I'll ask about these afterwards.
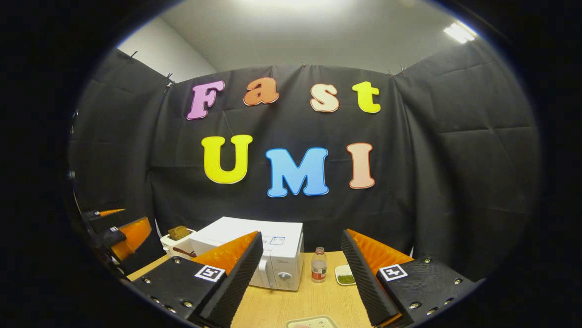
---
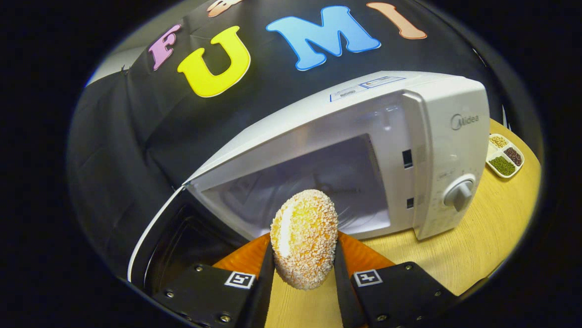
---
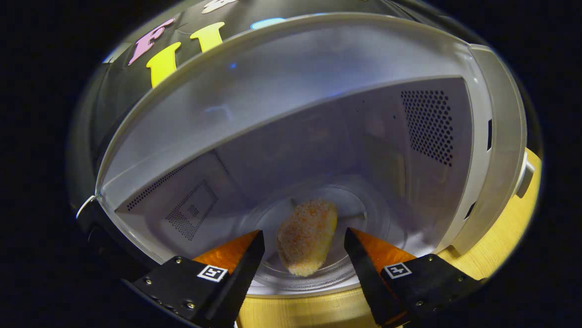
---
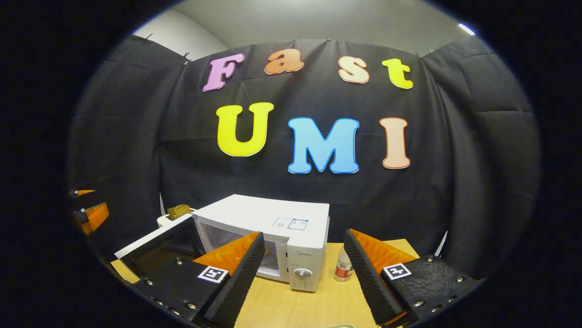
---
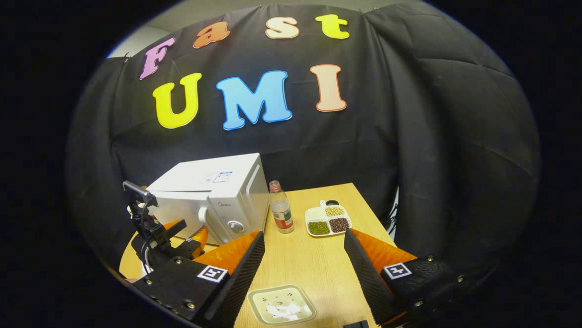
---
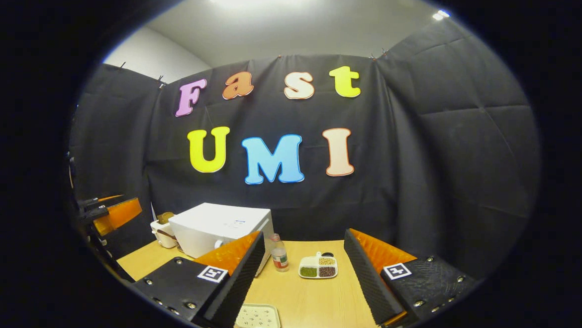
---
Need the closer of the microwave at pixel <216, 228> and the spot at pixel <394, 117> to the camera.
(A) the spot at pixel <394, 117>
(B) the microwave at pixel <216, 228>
B

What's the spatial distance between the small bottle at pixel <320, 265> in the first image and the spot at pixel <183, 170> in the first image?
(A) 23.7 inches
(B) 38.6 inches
B

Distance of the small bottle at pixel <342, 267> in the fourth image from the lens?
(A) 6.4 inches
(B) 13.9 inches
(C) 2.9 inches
B

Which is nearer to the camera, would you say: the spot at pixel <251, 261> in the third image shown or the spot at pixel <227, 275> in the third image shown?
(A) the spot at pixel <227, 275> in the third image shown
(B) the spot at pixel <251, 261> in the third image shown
A

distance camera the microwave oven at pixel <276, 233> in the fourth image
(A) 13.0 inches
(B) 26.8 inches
A

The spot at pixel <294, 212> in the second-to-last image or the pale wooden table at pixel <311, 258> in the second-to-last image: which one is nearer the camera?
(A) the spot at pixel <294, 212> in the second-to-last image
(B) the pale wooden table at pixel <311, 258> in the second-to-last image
B

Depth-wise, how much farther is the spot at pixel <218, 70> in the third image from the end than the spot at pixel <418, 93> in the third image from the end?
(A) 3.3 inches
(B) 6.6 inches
B

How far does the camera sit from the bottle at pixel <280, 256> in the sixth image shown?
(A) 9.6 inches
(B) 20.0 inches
B

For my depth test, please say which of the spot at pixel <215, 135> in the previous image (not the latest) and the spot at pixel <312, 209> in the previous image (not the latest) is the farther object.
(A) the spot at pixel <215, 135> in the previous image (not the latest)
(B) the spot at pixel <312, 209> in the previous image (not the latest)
A

